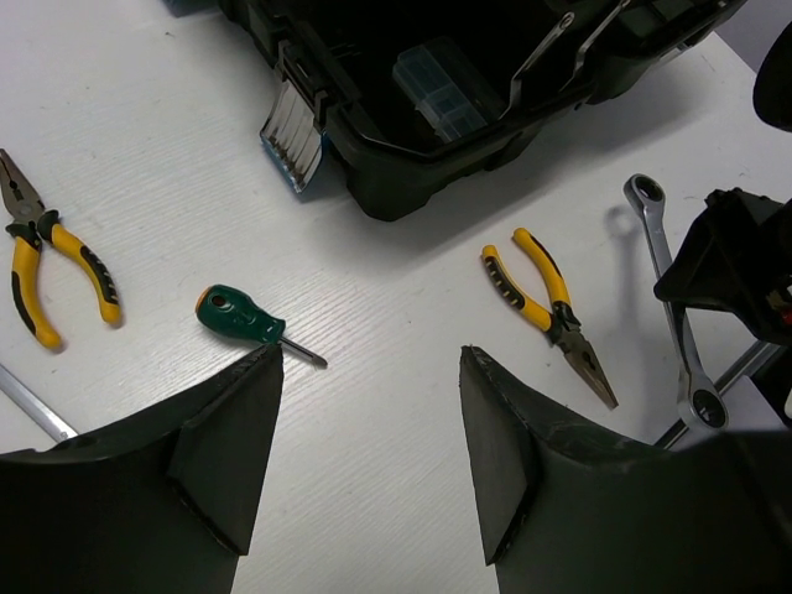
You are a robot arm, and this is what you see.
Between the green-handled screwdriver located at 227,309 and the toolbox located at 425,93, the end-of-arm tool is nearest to the green-handled screwdriver.
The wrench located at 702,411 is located thirty-one centimetres from the end effector's fingertips.
